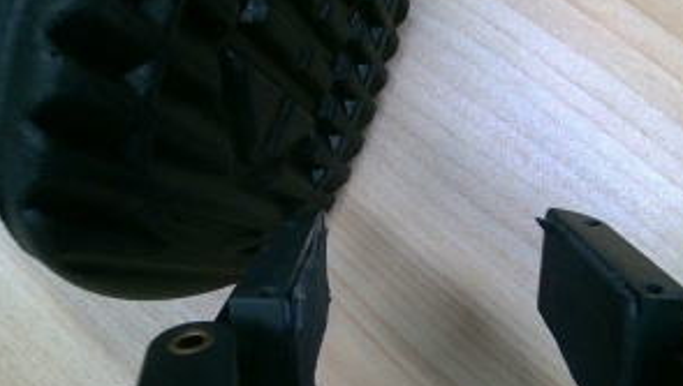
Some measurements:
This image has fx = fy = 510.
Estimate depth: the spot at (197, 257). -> Around 3.8 in.
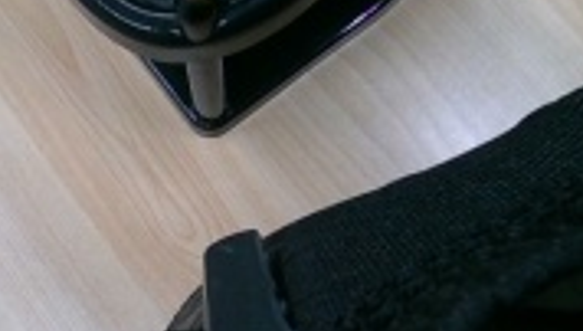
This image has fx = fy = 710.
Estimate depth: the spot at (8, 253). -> Around 13.3 in.
